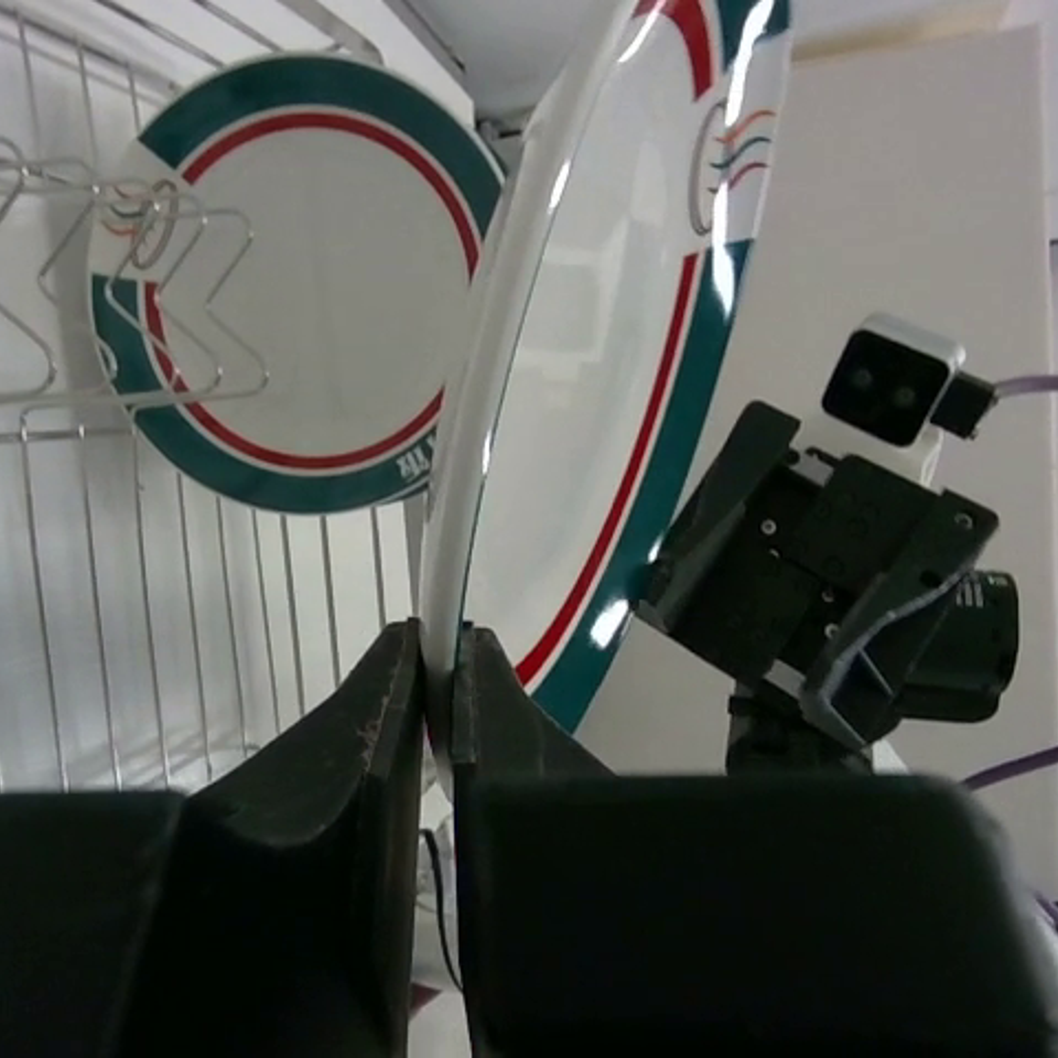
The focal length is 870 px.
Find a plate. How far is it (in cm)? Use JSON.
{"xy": [287, 232], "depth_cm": 39.1}
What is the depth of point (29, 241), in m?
0.372
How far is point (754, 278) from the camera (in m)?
0.983
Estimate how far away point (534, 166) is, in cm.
11.7
